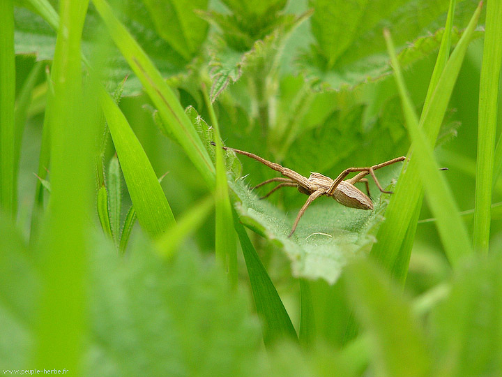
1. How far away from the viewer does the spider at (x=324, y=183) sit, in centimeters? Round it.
11 centimeters
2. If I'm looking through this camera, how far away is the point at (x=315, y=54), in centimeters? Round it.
13 centimeters
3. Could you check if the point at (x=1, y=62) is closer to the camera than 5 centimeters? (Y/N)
N
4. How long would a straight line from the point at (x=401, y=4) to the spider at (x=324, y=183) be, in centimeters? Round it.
4 centimeters
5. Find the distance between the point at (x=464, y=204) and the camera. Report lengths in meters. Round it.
0.16 meters
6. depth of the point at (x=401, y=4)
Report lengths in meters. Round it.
0.12 meters
